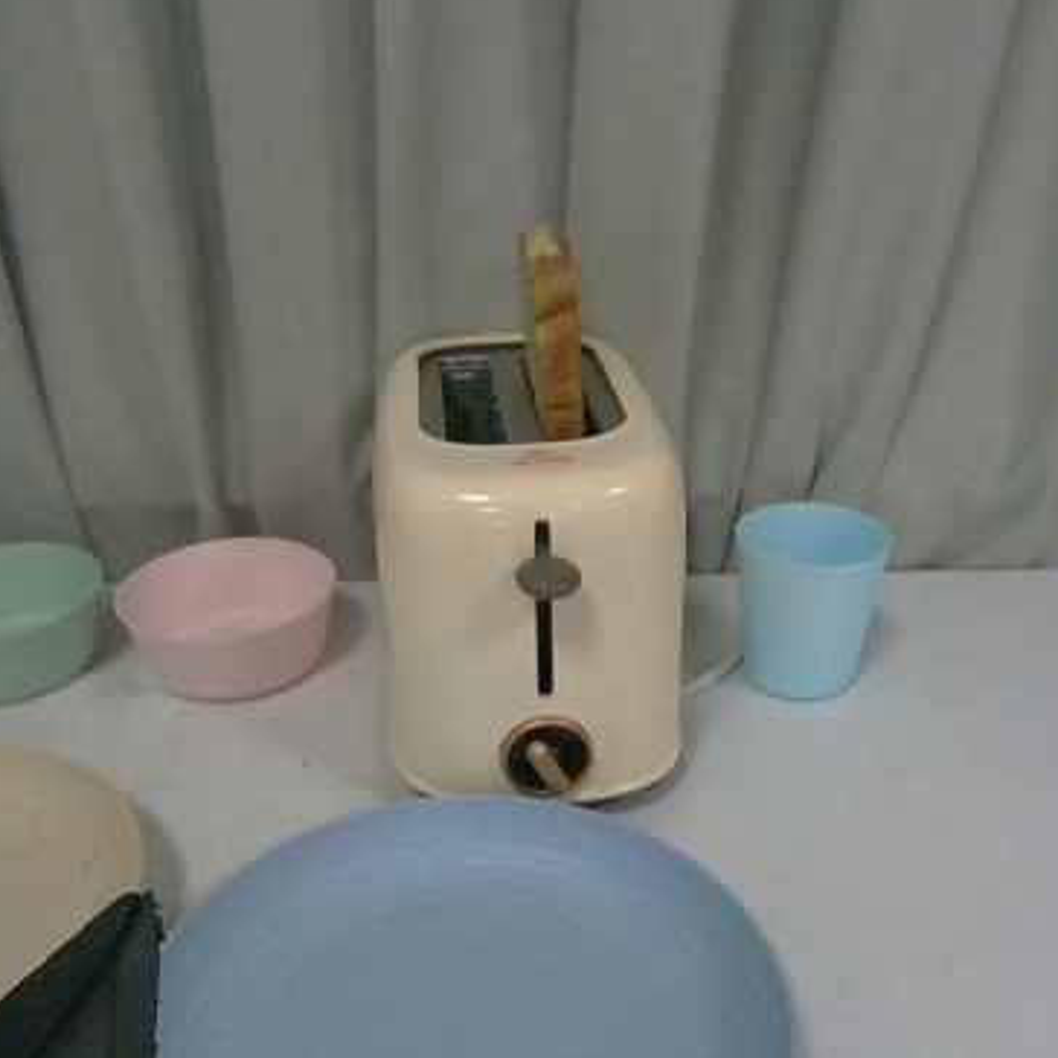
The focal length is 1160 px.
- Determine the length of the cream toaster. (Unit: cm) Answer in a sentence.
- Measured end to end, the cream toaster is approximately 18.6 cm.
